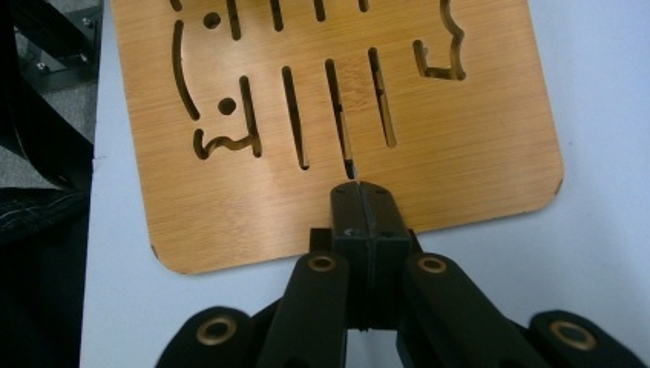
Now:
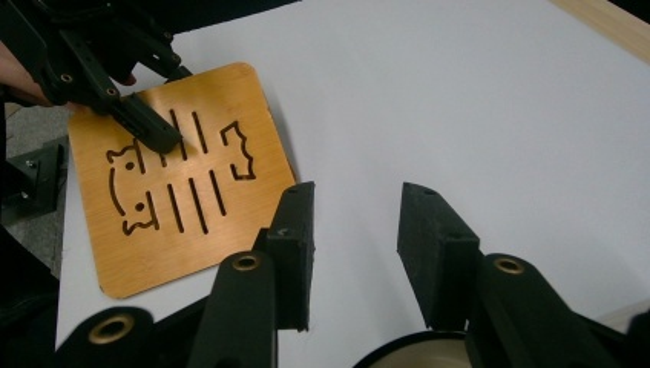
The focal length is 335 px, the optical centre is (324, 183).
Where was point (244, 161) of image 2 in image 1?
[444, 39]
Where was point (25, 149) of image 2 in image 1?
[82, 5]
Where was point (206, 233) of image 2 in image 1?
[351, 178]
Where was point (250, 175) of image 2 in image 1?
[454, 70]
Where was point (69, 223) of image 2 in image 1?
[105, 112]
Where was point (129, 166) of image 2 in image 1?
[211, 20]
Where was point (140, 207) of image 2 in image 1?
[228, 108]
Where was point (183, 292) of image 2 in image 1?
hidden
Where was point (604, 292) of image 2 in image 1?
out of view
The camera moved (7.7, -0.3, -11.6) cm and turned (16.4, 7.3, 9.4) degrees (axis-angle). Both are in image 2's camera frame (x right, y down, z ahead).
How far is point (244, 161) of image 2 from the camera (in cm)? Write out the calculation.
In image 1: (444, 39)
Lens distortion: small
Corrected for the turn = (444, 39) rotated by (-16.4, -7.3, -9.4) degrees = (375, 133)
Disparity in x = 375 − 244 = 131 px
Pixels from centre = 375 − 324 = 51 px
Depth = (focal length × move right − pixels from centre × move ahead) / disparity = (335 × 7.7 − 51 × (-11.6)) / 131 = (2579.5 − (-591.6)) / 131 = 3171.1 / 131 = 24.2 cm
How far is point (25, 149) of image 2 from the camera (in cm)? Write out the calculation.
In image 1: (82, 5)
Lens distortion: small
Corrected for the turn = (82, 5) rotated by (-16.4, -7.3, -9.4) degrees = (18, 146)
Disparity in x = 18 − 25 = -7 px, too small to triangulate
Estimated depth ≈ 124.0 cm
